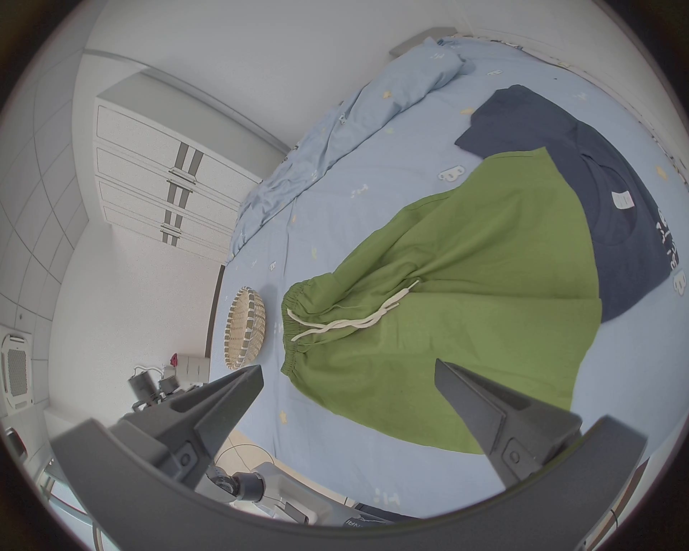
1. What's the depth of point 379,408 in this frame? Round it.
Maybe 0.24 m.
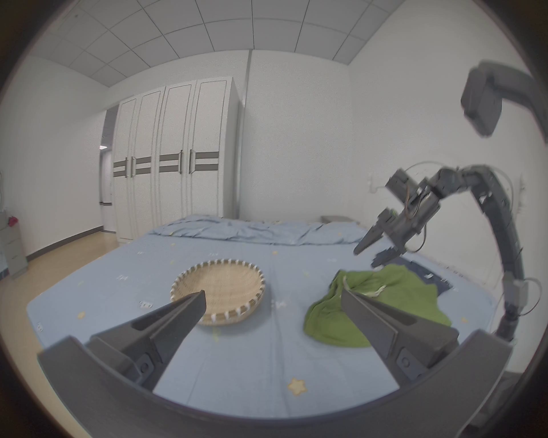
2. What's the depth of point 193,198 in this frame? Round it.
Maybe 1.37 m.
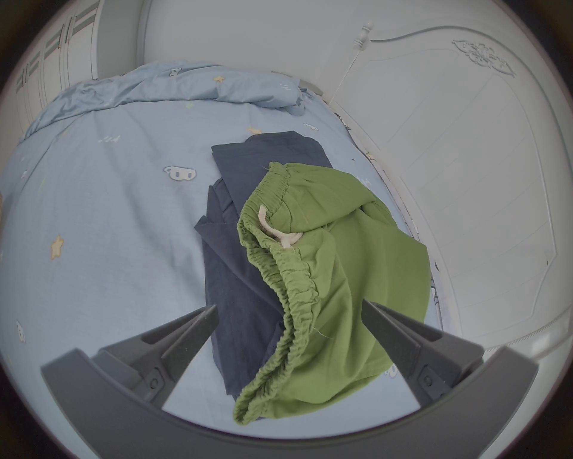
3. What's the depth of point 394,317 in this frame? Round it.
Maybe 0.07 m.
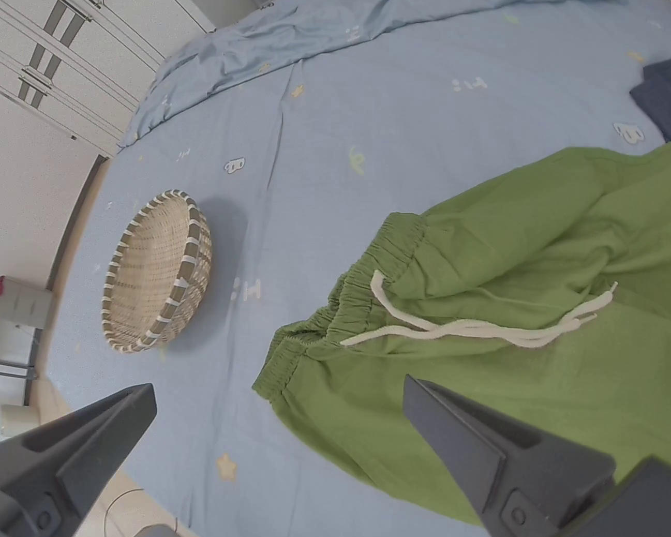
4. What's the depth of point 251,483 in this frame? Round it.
Maybe 0.26 m.
